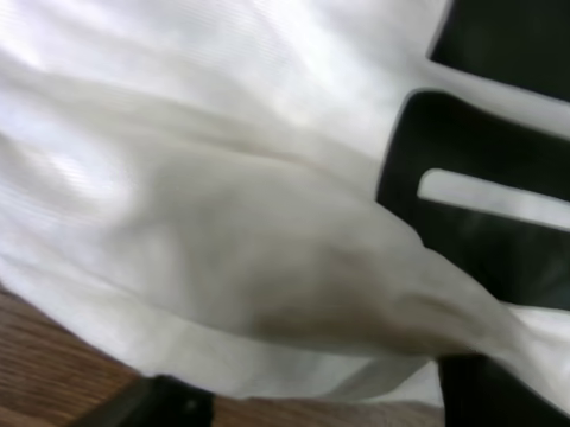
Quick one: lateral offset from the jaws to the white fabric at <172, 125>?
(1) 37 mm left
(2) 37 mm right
1
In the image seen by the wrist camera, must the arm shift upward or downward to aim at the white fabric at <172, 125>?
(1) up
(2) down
1
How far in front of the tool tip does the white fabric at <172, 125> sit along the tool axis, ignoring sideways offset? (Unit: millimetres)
22 mm
